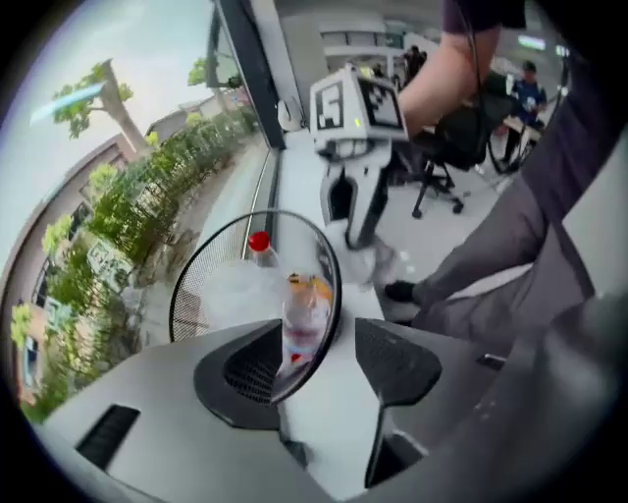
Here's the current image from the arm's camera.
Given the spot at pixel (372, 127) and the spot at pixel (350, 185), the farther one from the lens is the spot at pixel (350, 185).
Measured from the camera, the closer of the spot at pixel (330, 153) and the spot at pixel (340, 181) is the spot at pixel (330, 153).
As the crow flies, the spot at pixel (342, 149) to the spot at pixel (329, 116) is 3.6 cm.
